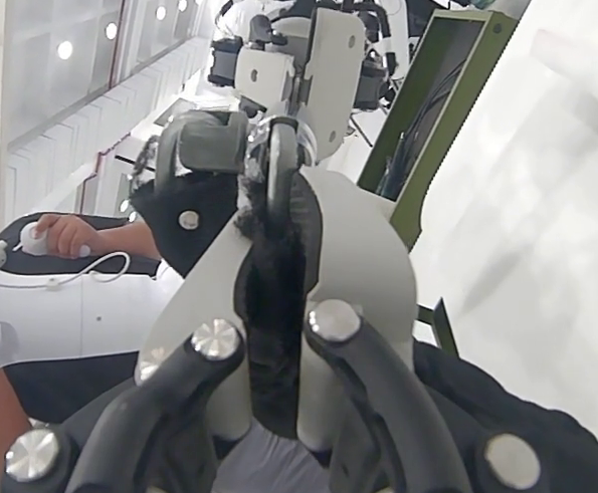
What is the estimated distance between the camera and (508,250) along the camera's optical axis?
0.393m

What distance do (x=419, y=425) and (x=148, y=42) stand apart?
6.404 metres

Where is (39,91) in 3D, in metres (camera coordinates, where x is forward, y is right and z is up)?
(4.615, -2.620, 1.564)

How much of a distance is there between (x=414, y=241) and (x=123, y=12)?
5739mm

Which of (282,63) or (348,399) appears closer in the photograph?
(348,399)

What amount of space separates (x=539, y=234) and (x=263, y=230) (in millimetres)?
310

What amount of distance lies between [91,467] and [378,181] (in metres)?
0.985

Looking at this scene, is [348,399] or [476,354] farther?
[476,354]

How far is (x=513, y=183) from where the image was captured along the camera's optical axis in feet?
1.373

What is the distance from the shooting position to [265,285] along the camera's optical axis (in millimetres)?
110

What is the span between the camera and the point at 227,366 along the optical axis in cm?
7.9

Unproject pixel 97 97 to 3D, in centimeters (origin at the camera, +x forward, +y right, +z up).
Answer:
(545.6, -236.7, 175.7)

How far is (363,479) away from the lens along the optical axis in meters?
0.079

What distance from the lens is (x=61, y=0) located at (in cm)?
438.5

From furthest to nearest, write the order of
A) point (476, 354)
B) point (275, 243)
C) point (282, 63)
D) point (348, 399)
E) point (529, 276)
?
point (476, 354), point (529, 276), point (282, 63), point (275, 243), point (348, 399)

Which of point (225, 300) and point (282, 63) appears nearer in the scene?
point (225, 300)

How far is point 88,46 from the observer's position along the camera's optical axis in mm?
5072

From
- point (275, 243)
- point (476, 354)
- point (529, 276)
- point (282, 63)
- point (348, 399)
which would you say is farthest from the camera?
point (476, 354)

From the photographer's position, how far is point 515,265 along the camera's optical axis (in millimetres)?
376

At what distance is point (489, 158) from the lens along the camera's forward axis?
1.553 ft

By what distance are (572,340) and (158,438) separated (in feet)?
0.951

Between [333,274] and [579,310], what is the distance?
0.854 feet

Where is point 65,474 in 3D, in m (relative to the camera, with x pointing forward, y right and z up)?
(0.069, -0.034, -0.033)
